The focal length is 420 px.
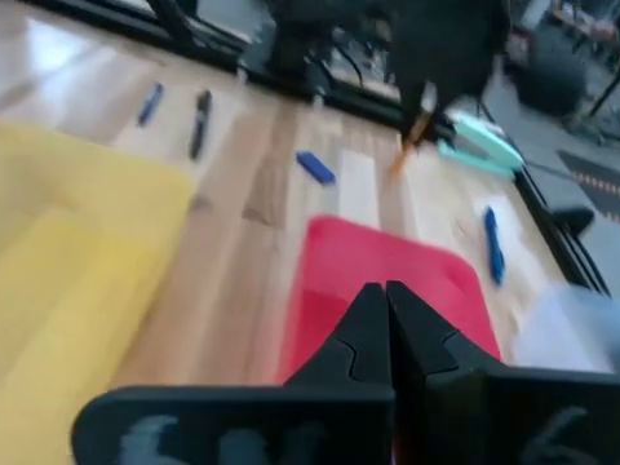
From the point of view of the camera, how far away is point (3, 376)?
0.213 meters

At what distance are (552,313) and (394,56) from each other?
0.221 m

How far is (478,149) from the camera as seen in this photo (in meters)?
0.579

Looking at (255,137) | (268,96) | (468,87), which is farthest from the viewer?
(268,96)

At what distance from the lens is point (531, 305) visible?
0.391 m

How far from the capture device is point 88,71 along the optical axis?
0.456 metres

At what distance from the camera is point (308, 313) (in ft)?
0.989

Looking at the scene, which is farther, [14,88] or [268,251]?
[14,88]

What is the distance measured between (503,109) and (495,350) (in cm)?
389.6

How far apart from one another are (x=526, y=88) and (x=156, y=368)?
11.11 inches

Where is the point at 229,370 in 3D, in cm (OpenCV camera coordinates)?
(-4.8, 8.2, 25.2)

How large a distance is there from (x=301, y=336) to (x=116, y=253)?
0.450ft

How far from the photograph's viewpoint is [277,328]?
285 mm

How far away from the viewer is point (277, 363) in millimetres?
264

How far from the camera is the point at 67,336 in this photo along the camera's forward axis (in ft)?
0.780

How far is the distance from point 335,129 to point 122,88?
0.809ft

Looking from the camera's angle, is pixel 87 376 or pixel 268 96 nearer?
pixel 87 376

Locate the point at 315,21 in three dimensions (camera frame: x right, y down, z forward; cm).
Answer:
(0.8, -26.4, 52.5)

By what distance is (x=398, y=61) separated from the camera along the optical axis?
30.0 cm

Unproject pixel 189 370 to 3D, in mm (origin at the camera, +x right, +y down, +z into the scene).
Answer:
(-69, 79, 244)

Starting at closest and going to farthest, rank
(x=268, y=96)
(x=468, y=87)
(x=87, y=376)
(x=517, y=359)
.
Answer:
(x=87, y=376)
(x=468, y=87)
(x=517, y=359)
(x=268, y=96)

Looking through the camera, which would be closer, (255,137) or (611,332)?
(611,332)

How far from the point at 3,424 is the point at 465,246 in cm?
39.1
